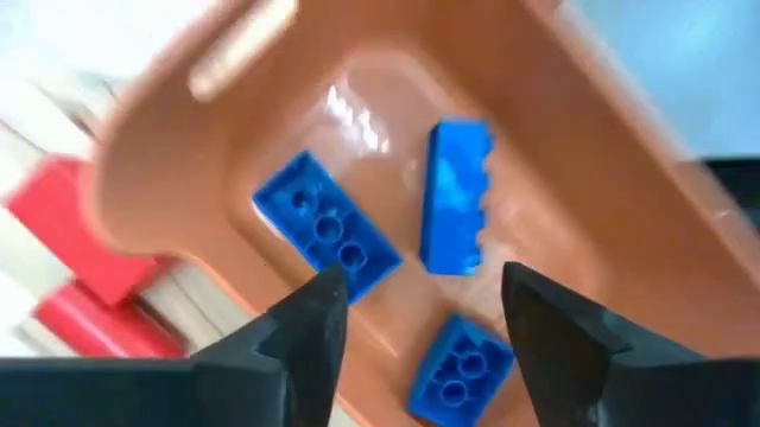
Suppose the blue block at 302,201 and the red block at 43,205 switched positions. On which side of the red block at 43,205 would the blue block at 302,201 then be, left or right?
Answer:
left
To approach the red block at 43,205 from the side away from the blue block at 302,201, do I come in from the left or right, in the camera view?
Answer:
left
